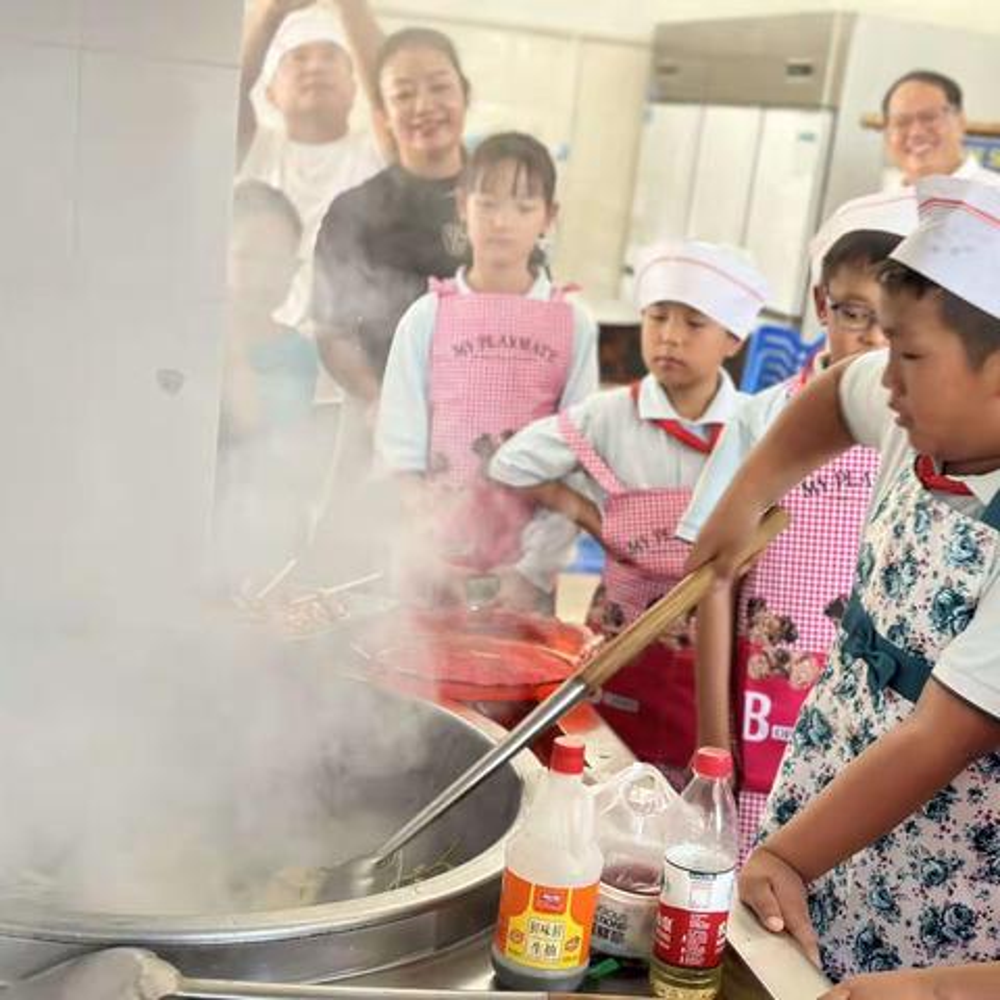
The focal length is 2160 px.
I need the length of the eyeglasses seen at 917,119. Answer in feet. Leave out the unit. 0.5
The eyeglasses seen at 917,119 is how far from the boy wearing chef hat seen at 815,530 in feet? Leave out the unit. 6.6
The boy wearing chef hat seen at 815,530 or the eyeglasses seen at 917,119, farther from camera? eyeglasses
Find the distance between the white chef hat seen at 703,282 and the camera. Answer in feet. Leave out the unit. 10.6
What's the distance from my viewpoint to the apron with cartoon print seen at 794,617 in feet? Leave out the unit. 9.6
Sanity check: how long is the apron with cartoon print seen at 794,617 really in feet? Leave out the unit. 2.2
